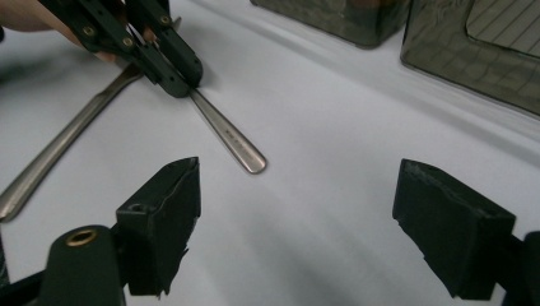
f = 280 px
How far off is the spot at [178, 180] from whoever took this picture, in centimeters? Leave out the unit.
7.6
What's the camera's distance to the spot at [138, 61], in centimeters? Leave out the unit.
19.3
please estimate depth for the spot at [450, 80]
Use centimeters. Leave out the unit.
17.0
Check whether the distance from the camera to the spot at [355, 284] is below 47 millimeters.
no
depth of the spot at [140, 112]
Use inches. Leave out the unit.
8.3
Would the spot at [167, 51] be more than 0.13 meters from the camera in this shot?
yes
